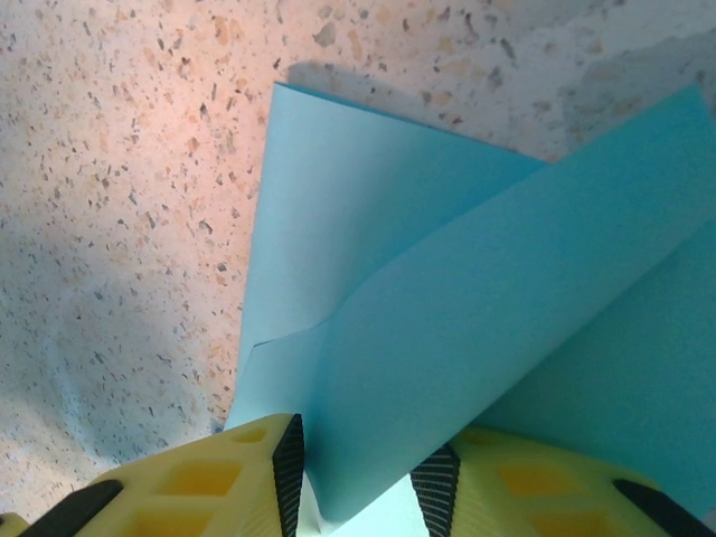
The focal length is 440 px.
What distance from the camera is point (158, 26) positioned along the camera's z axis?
97 mm

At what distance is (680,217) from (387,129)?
4.5 centimetres

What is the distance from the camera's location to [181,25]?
94 millimetres

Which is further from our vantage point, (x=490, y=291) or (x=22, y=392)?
(x=22, y=392)

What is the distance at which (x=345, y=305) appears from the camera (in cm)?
8.6

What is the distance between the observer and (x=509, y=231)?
0.064 m

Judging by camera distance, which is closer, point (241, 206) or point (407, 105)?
point (407, 105)

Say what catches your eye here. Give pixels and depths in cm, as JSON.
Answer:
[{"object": "paper", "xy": [470, 336], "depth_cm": 6.9}]

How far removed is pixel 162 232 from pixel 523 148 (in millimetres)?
93

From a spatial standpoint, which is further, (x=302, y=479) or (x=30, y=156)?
(x=30, y=156)

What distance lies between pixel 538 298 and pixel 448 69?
38 mm

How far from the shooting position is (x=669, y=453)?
0.065 meters

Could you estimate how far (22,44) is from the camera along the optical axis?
0.415 feet

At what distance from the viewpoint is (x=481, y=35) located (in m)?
0.065

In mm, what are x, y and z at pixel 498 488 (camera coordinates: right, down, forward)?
(19, 30, 61)

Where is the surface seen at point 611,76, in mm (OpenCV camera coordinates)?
(34, -26, 58)

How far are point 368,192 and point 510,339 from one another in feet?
0.114

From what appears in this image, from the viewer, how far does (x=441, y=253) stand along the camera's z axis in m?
0.071
